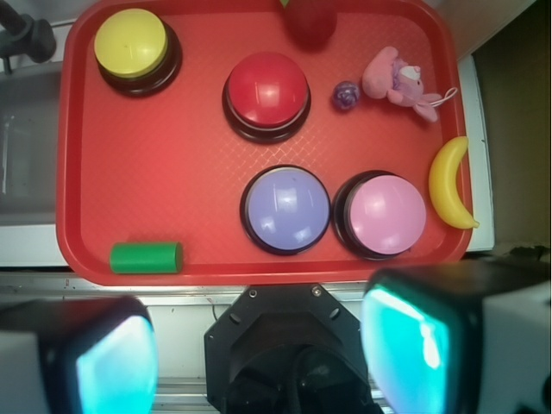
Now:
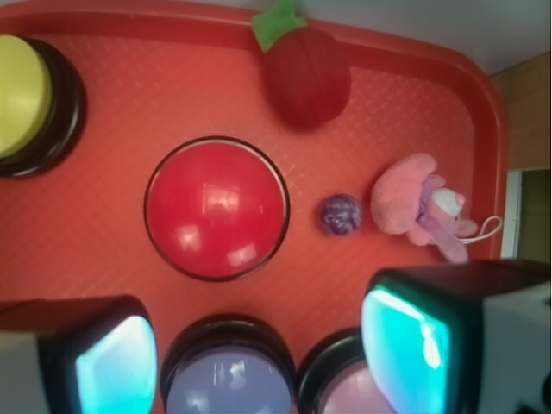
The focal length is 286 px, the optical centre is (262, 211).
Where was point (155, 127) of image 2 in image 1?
[223, 60]
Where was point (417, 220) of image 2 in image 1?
[392, 88]
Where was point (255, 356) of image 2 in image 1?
[300, 172]
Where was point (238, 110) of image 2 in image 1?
[272, 45]
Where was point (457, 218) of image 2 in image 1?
[419, 83]
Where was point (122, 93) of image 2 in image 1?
[202, 43]
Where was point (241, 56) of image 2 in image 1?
[270, 15]
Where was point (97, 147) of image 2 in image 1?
[190, 74]
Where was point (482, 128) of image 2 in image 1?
[434, 37]
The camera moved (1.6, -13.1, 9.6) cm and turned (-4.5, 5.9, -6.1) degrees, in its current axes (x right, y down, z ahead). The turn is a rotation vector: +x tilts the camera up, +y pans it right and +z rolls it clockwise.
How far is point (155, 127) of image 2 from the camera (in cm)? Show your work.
Match in image 1: (223, 60)
Lens distortion: small
Without the rotation = (223, 60) rotated by (4.5, -5.9, 6.1) degrees = (209, 22)
Shift in y = 22 − 127 = -105 px
Pixels from centre = 22 − 211 = -189 px
Depth = (focal length × move down − pixels from centre × move ahead) ÷ shift = (286 × (-13.1) − (-189) × 9.6) ÷ (-105) = (-3746.6 − (-1814.4)) ÷ (-105) = -1932.2 ÷ (-105) = 18.4 cm
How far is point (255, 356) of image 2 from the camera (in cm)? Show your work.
Match in image 1: (300, 172)
Lens distortion: small
Without the rotation = (300, 172) rotated by (4.5, -5.9, 6.1) degrees = (276, 152)
Shift in y = 152 − 356 = -204 px
Pixels from centre = 152 − 211 = -59 px
Depth = (focal length × move down − pixels from centre × move ahead) ÷ shift = (286 × (-13.1) − (-59) × 9.6) ÷ (-204) = (-3746.6 − (-566.4)) ÷ (-204) = -3180.2 ÷ (-204) = 15.6 cm
